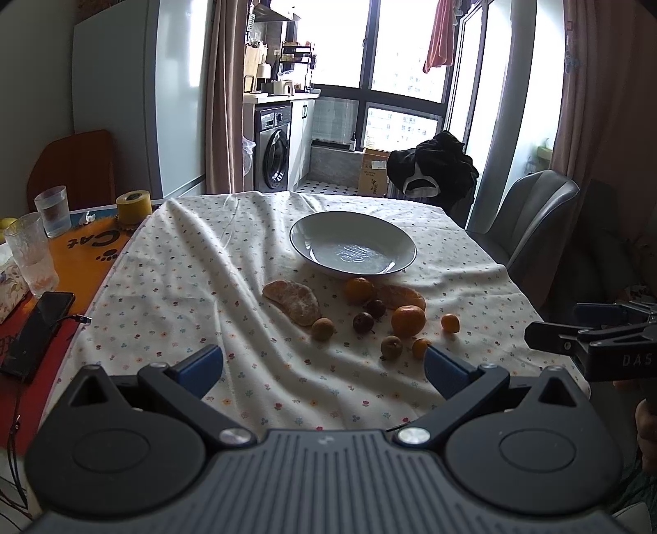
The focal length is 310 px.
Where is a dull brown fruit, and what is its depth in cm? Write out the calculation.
Location: (297, 299)
Opposite edges: (283, 311), (306, 286)
Span in pixels = sqrt((306 - 283)**2 + (311 - 286)**2) = 34 px
Real span ~ 4.6 cm
Distance = focal length * real span / span in pixels = 310 * 4.6 / 34 = 41.9 cm
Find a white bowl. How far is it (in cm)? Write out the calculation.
Location: (348, 243)
Opposite edges: (291, 243), (414, 243)
Span in pixels = 414 - 291 = 123 px
Real span ~ 20.9 cm
Distance = focal length * real span / span in pixels = 310 * 20.9 / 123 = 52.7 cm
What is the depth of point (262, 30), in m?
2.242
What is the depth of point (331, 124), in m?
2.901
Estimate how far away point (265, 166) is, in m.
1.916
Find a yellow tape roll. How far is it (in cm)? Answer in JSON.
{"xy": [133, 206], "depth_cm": 54.3}
